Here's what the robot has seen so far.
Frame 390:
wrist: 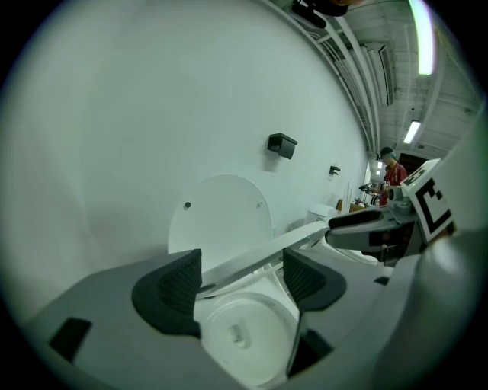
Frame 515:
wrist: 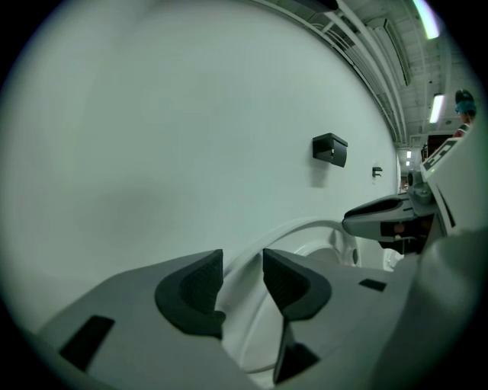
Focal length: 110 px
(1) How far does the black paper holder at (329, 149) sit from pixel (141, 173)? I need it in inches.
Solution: 27.9 inches
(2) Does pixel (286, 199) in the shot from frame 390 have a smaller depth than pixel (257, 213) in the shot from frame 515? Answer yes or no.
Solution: no
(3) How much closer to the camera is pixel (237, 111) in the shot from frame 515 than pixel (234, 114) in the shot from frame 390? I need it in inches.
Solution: 7.7 inches
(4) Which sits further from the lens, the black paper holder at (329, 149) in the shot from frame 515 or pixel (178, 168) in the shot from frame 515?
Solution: the black paper holder at (329, 149) in the shot from frame 515
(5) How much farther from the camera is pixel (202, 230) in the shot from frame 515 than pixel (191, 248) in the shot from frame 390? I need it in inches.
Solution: 2.5 inches
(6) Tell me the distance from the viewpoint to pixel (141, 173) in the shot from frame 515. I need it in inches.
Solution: 11.1 inches
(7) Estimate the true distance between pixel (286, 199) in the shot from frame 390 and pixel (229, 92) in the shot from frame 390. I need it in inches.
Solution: 34.0 inches
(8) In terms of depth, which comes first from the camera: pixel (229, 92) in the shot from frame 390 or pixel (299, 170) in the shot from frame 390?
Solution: pixel (229, 92) in the shot from frame 390
